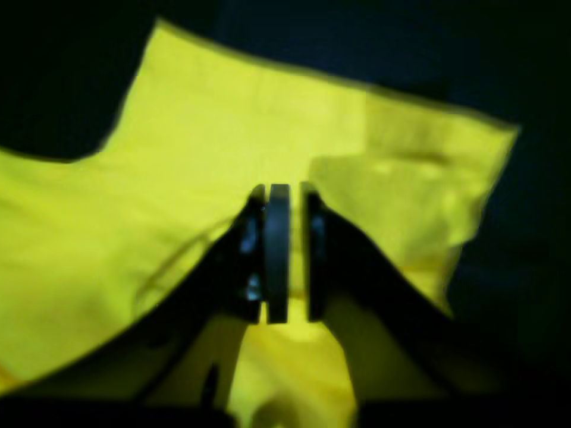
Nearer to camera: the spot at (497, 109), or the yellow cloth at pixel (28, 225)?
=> spot at (497, 109)
